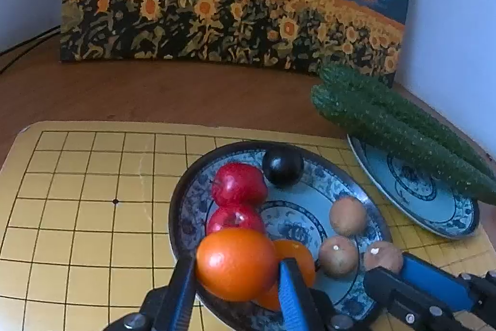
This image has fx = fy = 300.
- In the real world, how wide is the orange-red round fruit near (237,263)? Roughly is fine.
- approximately 0.03 m
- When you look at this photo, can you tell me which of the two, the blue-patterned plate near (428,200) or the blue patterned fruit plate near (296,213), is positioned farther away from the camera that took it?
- the blue-patterned plate
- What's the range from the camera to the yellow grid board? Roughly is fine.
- approximately 0.14 m
